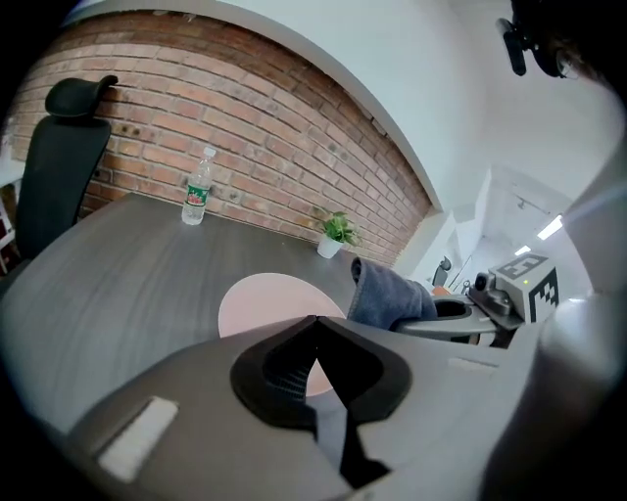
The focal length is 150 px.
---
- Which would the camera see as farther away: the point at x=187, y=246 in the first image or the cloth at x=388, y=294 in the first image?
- Depth comparison of the point at x=187, y=246 in the first image and the cloth at x=388, y=294 in the first image: the farther is the point at x=187, y=246 in the first image.
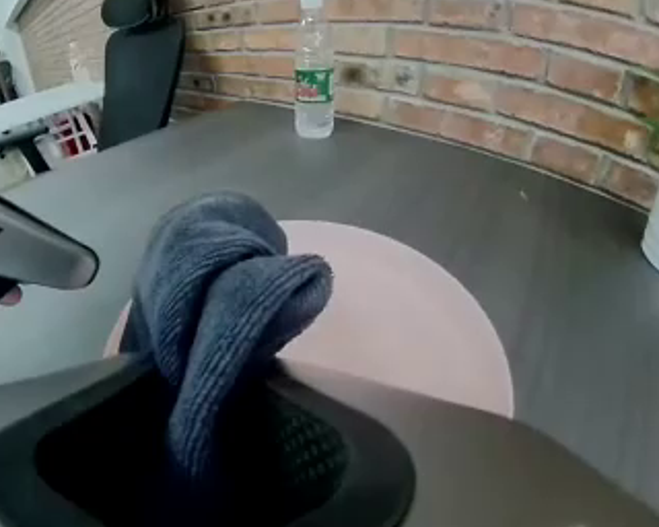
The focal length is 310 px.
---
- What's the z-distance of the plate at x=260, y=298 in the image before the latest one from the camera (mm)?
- The distance between the lens and the plate at x=260, y=298 in the image before the latest one is 278 mm.
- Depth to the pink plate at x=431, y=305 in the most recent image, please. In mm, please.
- Measured from the camera, the pink plate at x=431, y=305 in the most recent image is 240 mm away.
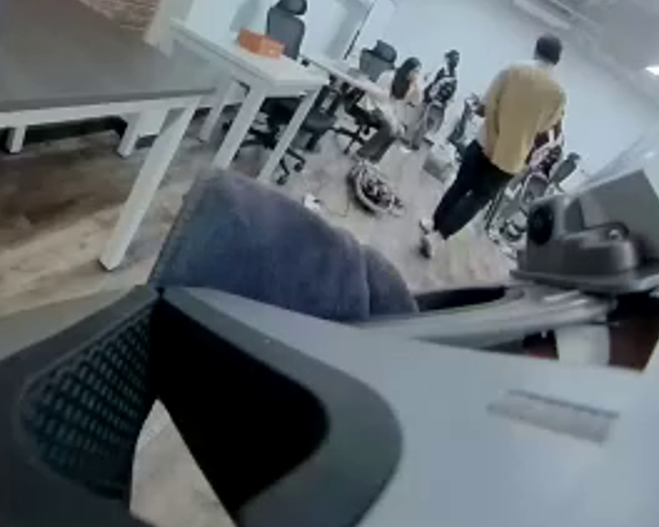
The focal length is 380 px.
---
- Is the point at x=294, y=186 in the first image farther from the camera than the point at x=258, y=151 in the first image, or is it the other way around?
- Of the pair the point at x=294, y=186 in the first image and the point at x=258, y=151 in the first image, the one farther out is the point at x=294, y=186 in the first image.
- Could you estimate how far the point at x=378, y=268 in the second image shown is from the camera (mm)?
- Relative to the camera, the point at x=378, y=268 in the second image shown sits at a depth of 264 mm.
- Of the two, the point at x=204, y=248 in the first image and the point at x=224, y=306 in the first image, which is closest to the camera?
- Comparing the point at x=204, y=248 in the first image and the point at x=224, y=306 in the first image, the smaller distance from the camera belongs to the point at x=224, y=306 in the first image.
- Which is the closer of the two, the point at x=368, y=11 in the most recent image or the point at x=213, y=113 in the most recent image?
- In the depth comparison of the point at x=368, y=11 in the most recent image and the point at x=213, y=113 in the most recent image, the closer one is the point at x=213, y=113 in the most recent image.
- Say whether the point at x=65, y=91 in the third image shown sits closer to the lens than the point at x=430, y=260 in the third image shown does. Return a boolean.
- true
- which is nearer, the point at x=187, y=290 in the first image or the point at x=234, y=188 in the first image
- In the depth comparison of the point at x=187, y=290 in the first image and the point at x=234, y=188 in the first image, the closer one is the point at x=187, y=290 in the first image.
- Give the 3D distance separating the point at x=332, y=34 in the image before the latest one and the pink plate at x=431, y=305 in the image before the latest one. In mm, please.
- The direct distance between the point at x=332, y=34 in the image before the latest one and the pink plate at x=431, y=305 in the image before the latest one works out to 513 mm.
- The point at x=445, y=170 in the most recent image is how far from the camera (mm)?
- The point at x=445, y=170 in the most recent image lies at roughly 5346 mm from the camera.
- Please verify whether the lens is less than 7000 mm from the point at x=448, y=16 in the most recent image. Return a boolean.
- true
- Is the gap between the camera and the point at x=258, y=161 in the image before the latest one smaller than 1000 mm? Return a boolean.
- true
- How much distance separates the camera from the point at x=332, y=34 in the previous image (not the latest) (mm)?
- The distance from the camera to the point at x=332, y=34 in the previous image (not the latest) is 496 mm.
